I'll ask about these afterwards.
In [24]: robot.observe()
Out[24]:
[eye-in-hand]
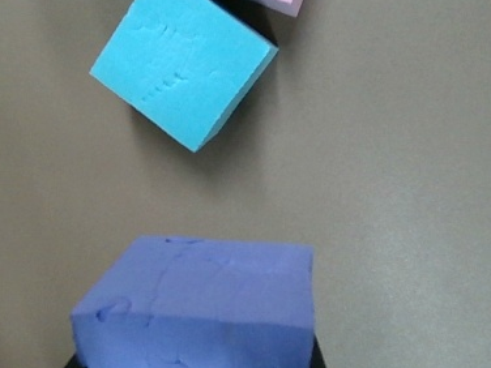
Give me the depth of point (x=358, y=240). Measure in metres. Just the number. 0.293
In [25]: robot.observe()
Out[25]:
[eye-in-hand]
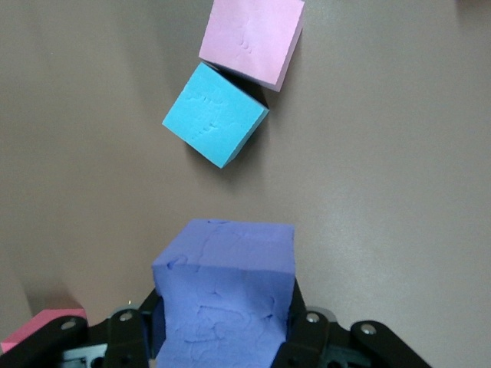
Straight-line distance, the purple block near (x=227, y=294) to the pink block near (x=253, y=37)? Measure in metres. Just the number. 0.179
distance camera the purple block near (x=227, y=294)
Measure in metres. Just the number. 0.123
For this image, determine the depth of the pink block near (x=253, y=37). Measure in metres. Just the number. 0.214
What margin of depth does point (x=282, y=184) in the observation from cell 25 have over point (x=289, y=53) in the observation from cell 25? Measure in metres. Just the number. 0.063
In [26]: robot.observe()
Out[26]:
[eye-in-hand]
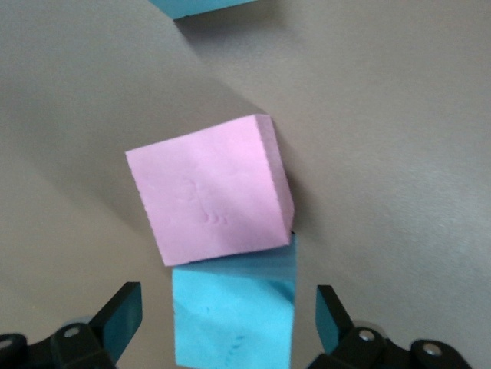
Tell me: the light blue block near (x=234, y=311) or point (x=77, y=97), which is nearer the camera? light blue block near (x=234, y=311)
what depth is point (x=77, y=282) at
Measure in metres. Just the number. 0.234
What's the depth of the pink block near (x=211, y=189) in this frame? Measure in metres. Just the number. 0.132
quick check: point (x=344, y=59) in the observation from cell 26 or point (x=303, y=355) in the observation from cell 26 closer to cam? point (x=344, y=59) in the observation from cell 26
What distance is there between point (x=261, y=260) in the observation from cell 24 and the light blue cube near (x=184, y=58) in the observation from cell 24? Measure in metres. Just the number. 0.109
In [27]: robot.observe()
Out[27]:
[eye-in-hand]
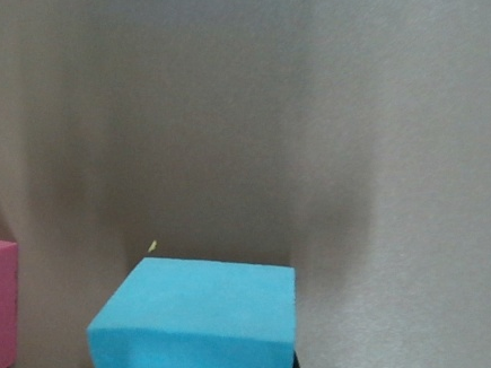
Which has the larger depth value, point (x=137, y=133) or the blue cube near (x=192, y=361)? point (x=137, y=133)
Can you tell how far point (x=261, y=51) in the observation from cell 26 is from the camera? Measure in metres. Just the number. 0.172
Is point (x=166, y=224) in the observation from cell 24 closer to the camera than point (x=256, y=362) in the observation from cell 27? No
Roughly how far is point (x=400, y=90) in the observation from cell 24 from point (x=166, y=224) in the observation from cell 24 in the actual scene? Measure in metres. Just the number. 0.154
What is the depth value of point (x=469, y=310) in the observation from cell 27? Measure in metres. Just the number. 0.173
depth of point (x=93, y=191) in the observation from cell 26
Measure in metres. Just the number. 0.212
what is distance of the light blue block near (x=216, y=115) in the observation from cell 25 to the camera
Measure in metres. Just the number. 0.232
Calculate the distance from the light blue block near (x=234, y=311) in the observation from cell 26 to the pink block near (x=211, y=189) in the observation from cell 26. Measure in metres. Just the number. 0.063
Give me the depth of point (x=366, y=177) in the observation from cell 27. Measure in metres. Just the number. 0.174
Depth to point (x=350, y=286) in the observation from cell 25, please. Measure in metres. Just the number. 0.313
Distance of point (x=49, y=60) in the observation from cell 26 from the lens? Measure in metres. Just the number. 0.195
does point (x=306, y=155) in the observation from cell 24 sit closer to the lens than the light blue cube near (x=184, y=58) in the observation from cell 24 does No
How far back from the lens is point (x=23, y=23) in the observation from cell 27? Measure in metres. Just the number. 0.187
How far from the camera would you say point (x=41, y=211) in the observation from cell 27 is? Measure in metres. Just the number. 0.192
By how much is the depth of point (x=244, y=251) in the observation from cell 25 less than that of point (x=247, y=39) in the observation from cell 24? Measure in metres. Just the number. 0.084
